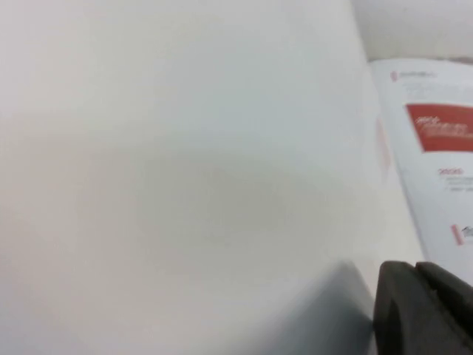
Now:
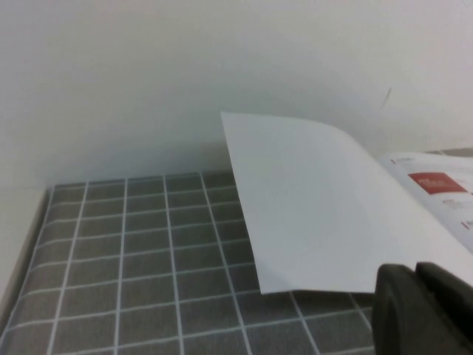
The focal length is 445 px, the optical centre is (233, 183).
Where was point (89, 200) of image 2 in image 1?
out of view
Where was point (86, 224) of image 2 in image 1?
out of view
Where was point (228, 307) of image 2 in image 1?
out of view
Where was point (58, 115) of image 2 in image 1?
out of view
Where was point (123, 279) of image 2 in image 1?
out of view
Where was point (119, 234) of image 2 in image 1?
out of view
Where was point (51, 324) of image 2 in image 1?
out of view
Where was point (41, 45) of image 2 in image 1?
out of view
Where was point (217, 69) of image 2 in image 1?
out of view
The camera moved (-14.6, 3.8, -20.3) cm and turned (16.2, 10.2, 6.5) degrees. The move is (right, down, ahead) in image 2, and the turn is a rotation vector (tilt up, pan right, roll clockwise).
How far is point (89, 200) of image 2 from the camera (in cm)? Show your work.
Same point in image 1: out of view, so can't triangulate
Depth by eye ≈ 53.0 cm
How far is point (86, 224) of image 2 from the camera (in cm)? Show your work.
Same point in image 1: out of view, so can't triangulate
Depth by eye ≈ 48.6 cm
